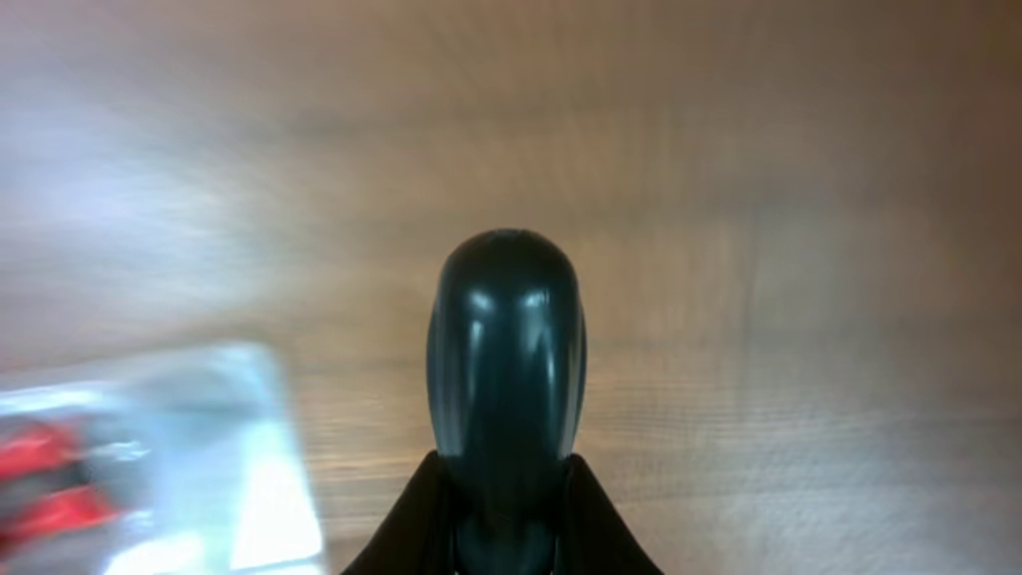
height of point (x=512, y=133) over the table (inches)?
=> 0.0 in
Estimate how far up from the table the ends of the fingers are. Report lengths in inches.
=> 3.3 in
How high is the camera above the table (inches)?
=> 6.5 in
